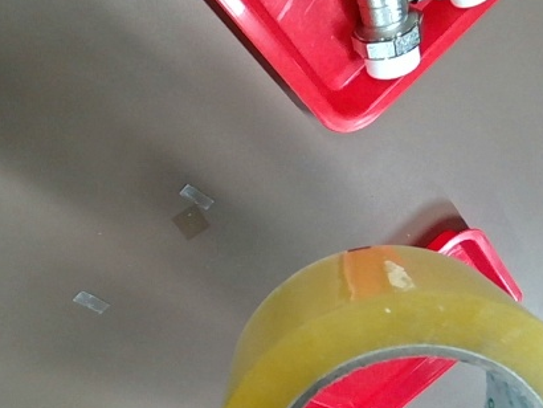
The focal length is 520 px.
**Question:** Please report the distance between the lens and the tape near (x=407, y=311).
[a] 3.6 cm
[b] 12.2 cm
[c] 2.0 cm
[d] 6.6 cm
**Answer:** [b]

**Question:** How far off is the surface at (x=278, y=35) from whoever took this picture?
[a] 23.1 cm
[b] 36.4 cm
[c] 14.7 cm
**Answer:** [b]

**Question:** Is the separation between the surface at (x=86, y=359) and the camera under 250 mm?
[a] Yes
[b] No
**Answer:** [b]

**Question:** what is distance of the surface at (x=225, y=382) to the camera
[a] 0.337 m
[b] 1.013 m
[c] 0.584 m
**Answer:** [c]

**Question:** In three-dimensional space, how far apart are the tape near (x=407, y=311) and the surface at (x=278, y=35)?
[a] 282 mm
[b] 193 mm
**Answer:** [a]

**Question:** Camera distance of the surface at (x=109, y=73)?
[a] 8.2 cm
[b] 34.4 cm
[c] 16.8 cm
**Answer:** [b]

